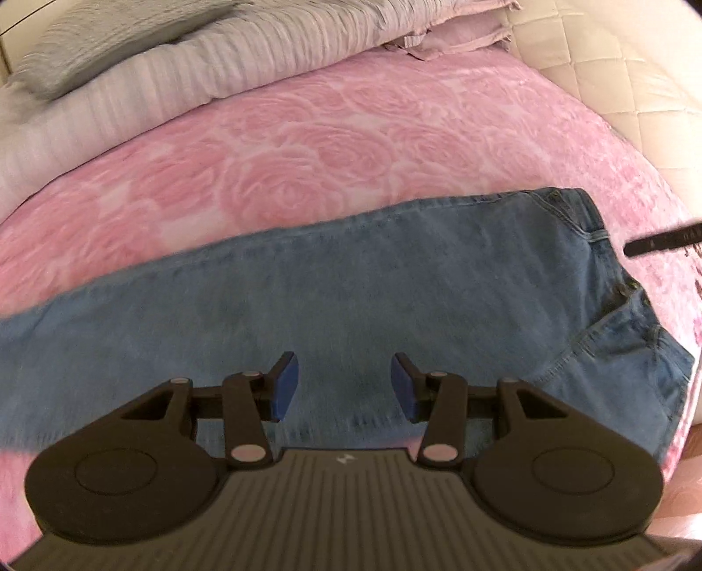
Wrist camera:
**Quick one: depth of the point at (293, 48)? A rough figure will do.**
About 0.39 m.

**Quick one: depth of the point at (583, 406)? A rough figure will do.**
About 0.23 m.

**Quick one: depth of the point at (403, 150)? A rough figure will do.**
About 0.38 m.

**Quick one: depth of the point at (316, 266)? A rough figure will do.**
About 0.28 m.

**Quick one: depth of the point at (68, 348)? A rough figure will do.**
About 0.22 m.

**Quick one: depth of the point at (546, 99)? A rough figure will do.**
About 0.53 m.

